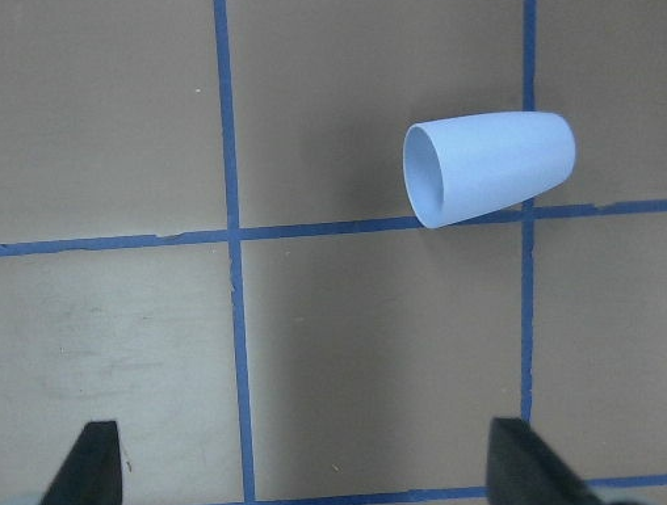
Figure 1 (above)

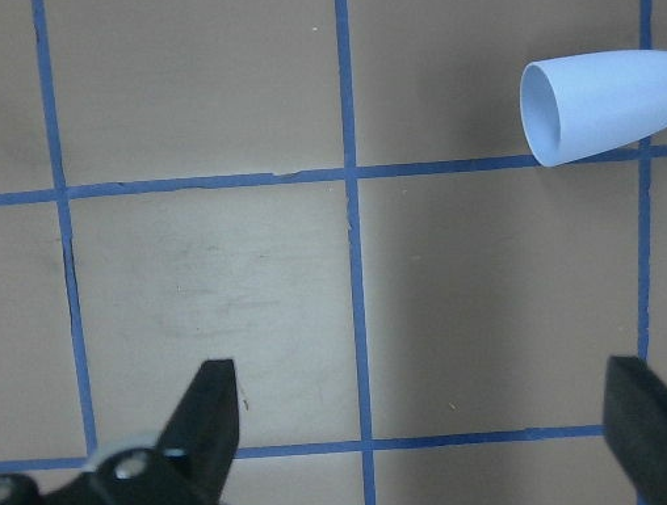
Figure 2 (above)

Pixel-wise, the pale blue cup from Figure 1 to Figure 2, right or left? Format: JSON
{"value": "right"}
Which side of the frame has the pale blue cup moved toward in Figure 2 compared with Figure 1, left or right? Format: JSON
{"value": "right"}
